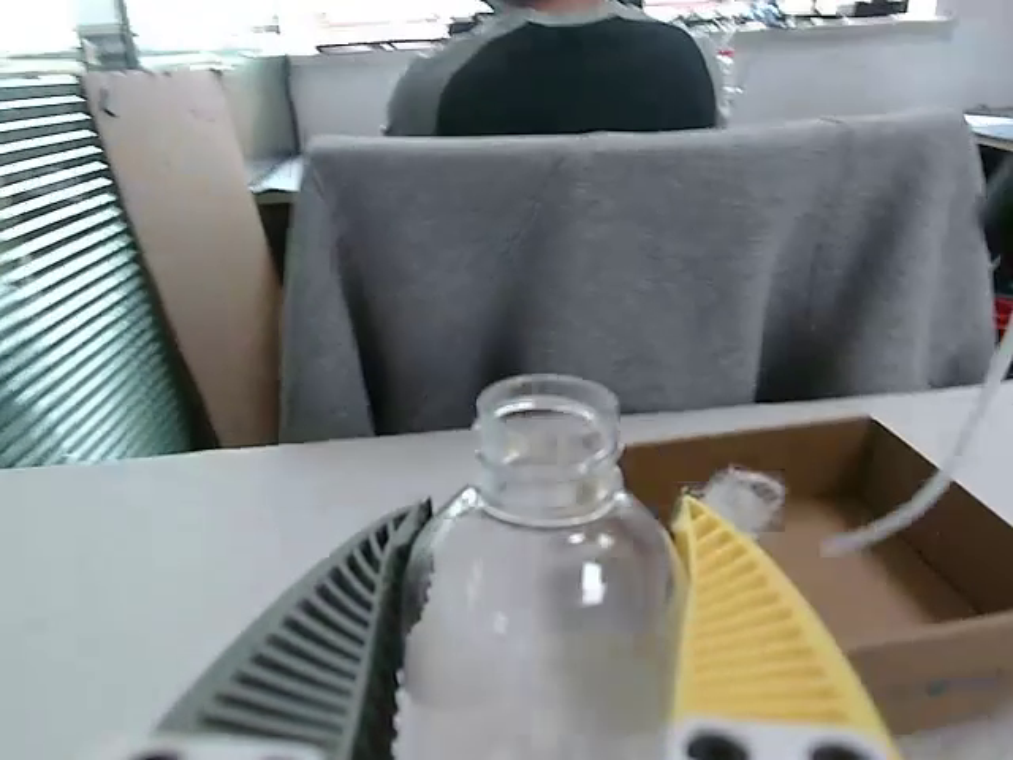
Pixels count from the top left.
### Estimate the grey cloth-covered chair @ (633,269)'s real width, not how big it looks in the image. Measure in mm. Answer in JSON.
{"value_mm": 186}

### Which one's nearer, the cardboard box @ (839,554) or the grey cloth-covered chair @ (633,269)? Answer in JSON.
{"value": "cardboard box"}

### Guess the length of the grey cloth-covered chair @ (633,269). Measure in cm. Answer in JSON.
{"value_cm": 49.5}

